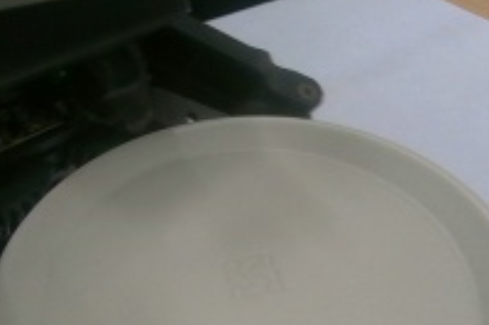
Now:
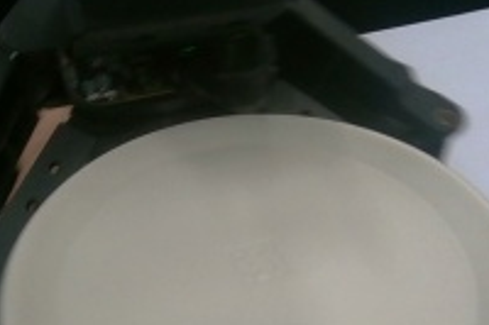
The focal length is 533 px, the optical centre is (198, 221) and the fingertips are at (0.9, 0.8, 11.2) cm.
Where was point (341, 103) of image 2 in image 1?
[212, 98]
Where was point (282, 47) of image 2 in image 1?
[148, 54]
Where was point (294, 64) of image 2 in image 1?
[158, 69]
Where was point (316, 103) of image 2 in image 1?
[196, 103]
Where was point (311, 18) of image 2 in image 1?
[179, 22]
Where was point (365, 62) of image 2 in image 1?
[230, 54]
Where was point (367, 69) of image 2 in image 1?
[234, 61]
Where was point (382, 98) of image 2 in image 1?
[248, 85]
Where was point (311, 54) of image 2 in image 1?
[174, 56]
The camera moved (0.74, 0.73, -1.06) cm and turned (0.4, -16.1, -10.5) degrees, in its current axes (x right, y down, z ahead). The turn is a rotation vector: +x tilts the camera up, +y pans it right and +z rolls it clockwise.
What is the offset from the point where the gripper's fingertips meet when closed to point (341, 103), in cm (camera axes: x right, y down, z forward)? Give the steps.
Match in image 1: (212, 98)
Lens distortion: small
Without the rotation = (212, 98) rotated by (-0.4, 16.1, 10.5) degrees = (390, 114)
Disparity in x = 390 − 341 = 49 px
Pixels from centre = 390 − 198 = 192 px
Depth = (focal length × move right − pixels from centre × move ahead) / disparity = (533 × 0.74 − 192 × (-1.06)) / 49 = (394.42 − (-203.52)) / 49 = 597.94 / 49 = 12.2 cm
Right of the camera = (x − centre x) × depth / focal length = (341 − 198) × 12.2 / 533 = 3.3 cm
Down from the camera = (y − centre y) × depth / focal length = (103 − 221) × 12.2 / 533 = -2.7 cm
From the fingertips = (right, down, depth) − fingertips = (3.3, -2.7, 12.2) − (0.9, 0.8, 11.2) = (2.4, -3.5, 1.0) cm
Between the fingers? no
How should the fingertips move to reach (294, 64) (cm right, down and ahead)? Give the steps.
Match in image 1: (158, 69)
Lens distortion: small
Without the rotation = (158, 69) rotated by (-0.4, 16.1, 10.5) degrees = (338, 78)
Disparity in x = 338 − 294 = 44 px
Pixels from centre = 338 − 198 = 140 px
Depth = (focal length × move right − pixels from centre × move ahead) / disparity = (533 × 0.74 − 140 × (-1.06)) / 44 = (394.42 − (-148.4)) / 44 = 542.82 / 44 = 12.3 cm
Right of the camera = (x − centre x) × depth / focal length = (294 − 198) × 12.3 / 533 = 2.2 cm
Down from the camera = (y − centre y) × depth / focal length = (64 − 221) × 12.3 / 533 = -3.6 cm
From the fingertips = (right, down, depth) − fingertips = (2.2, -3.6, 12.3) − (0.9, 0.8, 11.2) = (1.3, -4.4, 1.1) cm
Between the fingers? no
